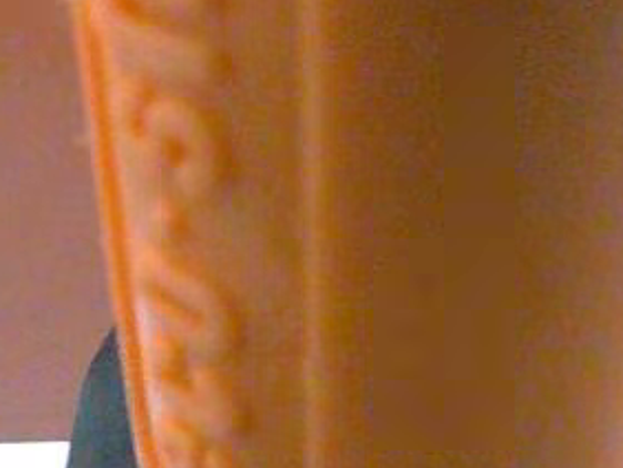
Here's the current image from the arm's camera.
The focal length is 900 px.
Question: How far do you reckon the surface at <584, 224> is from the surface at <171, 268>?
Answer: 2.8 centimetres

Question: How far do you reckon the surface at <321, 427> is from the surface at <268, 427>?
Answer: 0.4 centimetres

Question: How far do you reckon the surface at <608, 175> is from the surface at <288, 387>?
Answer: 2.6 centimetres

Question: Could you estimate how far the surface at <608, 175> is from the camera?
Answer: 5.4 centimetres

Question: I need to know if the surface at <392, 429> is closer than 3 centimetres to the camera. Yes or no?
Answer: no

